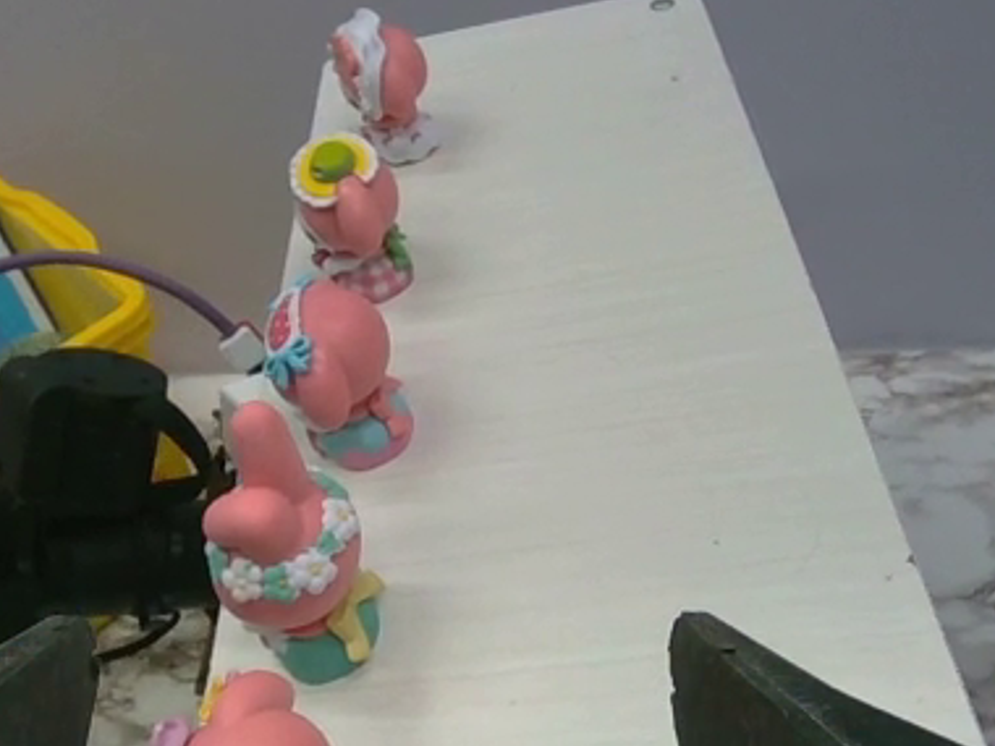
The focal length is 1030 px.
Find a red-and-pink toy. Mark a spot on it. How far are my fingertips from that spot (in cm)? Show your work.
Where the fingertips would meet: at (376, 641), depth ≈ 14.9 cm
Red-and-pink toy: at (325, 336), depth ≈ 30.9 cm
Forward = object depth - fingertip depth = 30.9 - 14.9 = 16.0 cm
Right of the fingertips ≈ -2.2 cm
Down from the fingertips ≈ -7.0 cm
Straight-line distance = sqrt(forward^2 + right^2 + down^2) = sqrt(16.0^2 + (-2.2)^2 + (-7.0)^2) = 17.6 cm
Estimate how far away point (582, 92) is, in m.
0.47
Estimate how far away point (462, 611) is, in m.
0.29
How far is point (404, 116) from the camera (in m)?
0.45
